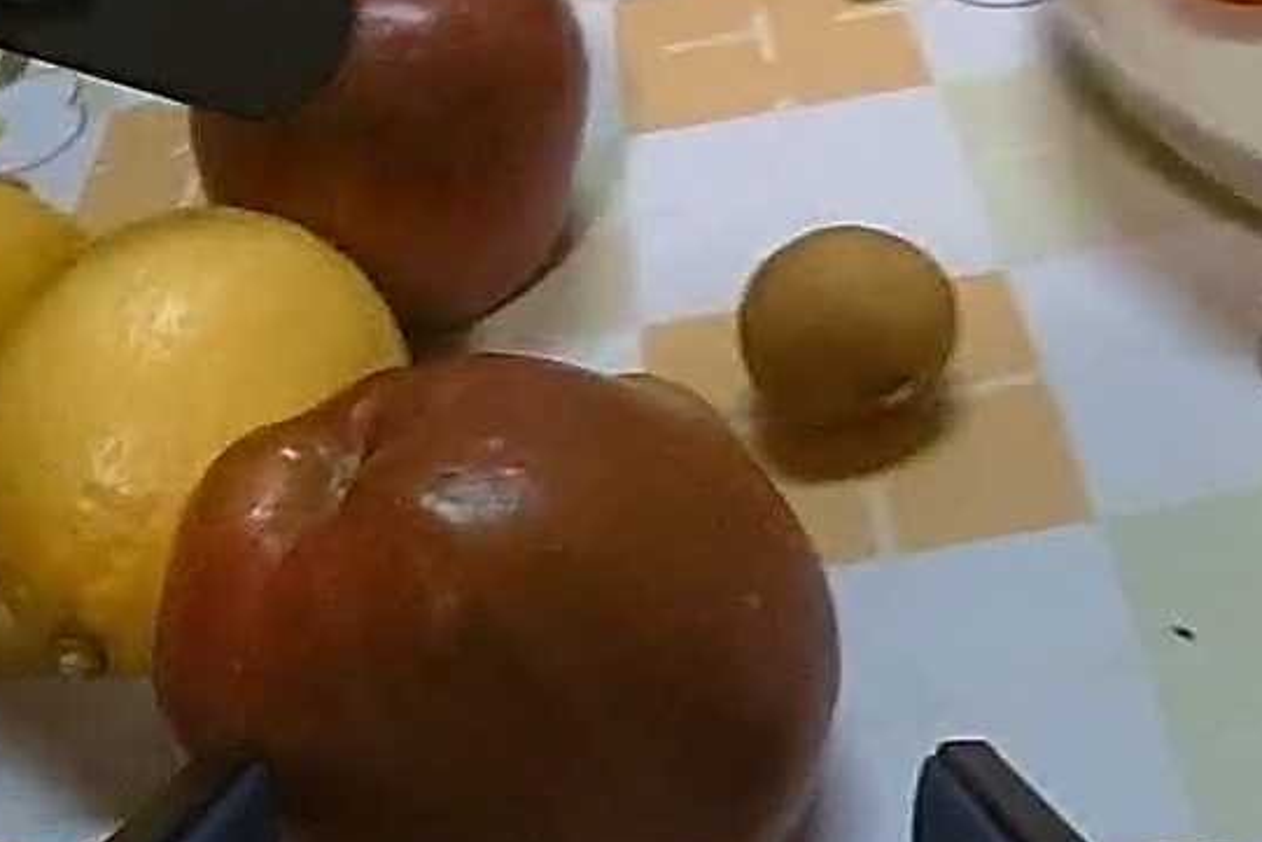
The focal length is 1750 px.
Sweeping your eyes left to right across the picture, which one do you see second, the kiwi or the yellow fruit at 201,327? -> The kiwi
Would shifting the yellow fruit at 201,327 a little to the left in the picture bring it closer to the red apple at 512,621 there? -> No
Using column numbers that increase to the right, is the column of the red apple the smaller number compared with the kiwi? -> Yes
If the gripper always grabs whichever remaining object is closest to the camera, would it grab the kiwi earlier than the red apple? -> No
